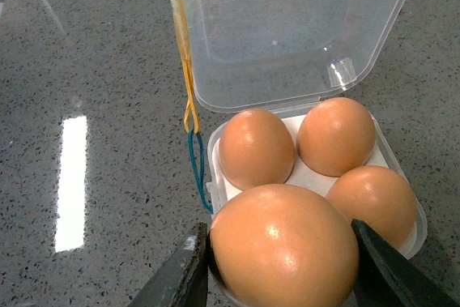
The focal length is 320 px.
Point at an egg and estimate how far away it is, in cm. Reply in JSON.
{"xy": [285, 254], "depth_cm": 8.1}
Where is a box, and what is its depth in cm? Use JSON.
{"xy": [419, 233], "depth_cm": 15.0}
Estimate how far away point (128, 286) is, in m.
0.178
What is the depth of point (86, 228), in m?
0.199
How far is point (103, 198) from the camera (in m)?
0.209
